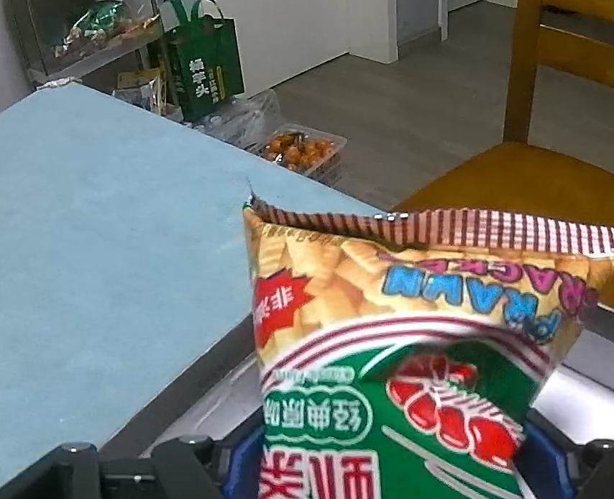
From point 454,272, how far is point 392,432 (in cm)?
3.5

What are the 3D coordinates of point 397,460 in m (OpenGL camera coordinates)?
(0.017, -0.042, -0.099)

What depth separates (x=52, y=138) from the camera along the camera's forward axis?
0.448m

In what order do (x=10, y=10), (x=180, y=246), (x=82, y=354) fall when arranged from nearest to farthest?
(x=82, y=354), (x=180, y=246), (x=10, y=10)

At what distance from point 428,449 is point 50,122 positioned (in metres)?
0.503

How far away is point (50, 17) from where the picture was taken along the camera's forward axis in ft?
4.425

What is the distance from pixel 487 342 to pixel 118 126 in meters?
0.413

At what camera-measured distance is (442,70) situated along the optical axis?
2.270 meters

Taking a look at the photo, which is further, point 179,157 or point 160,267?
point 179,157

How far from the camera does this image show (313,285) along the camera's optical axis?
11.5 cm

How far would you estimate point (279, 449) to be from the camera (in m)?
0.105

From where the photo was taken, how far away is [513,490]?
0.311 feet

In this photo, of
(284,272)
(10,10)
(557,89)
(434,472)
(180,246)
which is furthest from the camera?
(557,89)

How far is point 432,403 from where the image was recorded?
0.102 m

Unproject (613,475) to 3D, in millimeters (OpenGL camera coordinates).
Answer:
(51, -38, -73)

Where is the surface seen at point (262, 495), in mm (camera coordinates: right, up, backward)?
(-11, -51, -103)

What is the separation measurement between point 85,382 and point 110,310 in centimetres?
4.6

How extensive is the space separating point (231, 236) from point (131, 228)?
0.233ft

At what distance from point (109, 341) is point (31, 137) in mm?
309

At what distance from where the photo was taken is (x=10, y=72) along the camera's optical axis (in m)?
1.381

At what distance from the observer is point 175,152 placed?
1.265 feet

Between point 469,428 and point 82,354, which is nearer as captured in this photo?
point 469,428

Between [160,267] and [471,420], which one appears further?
[160,267]
